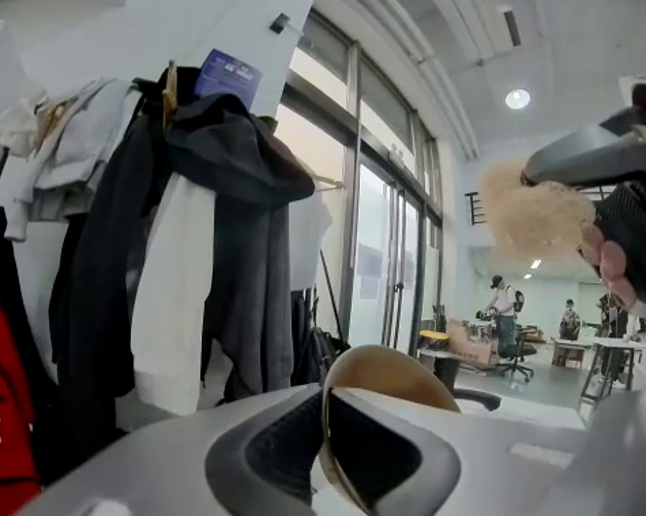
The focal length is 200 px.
Input: Find the depth of the surface at (427, 255).
A. 2.06 m
B. 1.34 m
C. 4.92 m
D. 3.19 m
Output: D
Input: Could you estimate how far the surface at (348, 338) is from the camera?
A. 1.78 m
B. 0.27 m
C. 0.94 m
D. 0.50 m
Output: A
Input: What's the range from the camera to the surface at (446, 214)?
A. 6.80 m
B. 3.72 m
C. 2.03 m
D. 12.43 m
Output: B
Input: Please report the distance between the lens and the surface at (292, 228).
A. 0.45 m
B. 0.73 m
Output: B
Input: Report the depth value at the surface at (435, 345).
A. 8.82 m
B. 2.67 m
C. 1.47 m
D. 4.85 m
Output: B
Input: Looking at this photo, what's the depth of the surface at (469, 307)?
A. 3.85 m
B. 5.91 m
Output: A
Input: What is the Euclidean distance between the surface at (348, 338) and the surface at (446, 214)?
A. 2.03 m
B. 3.36 m
C. 5.57 m
Output: B
Input: I need the actual distance from the surface at (469, 307) to the surface at (427, 255), not the on-screen one.
A. 0.96 m
B. 8.28 m
C. 4.04 m
D. 1.97 m
Output: D
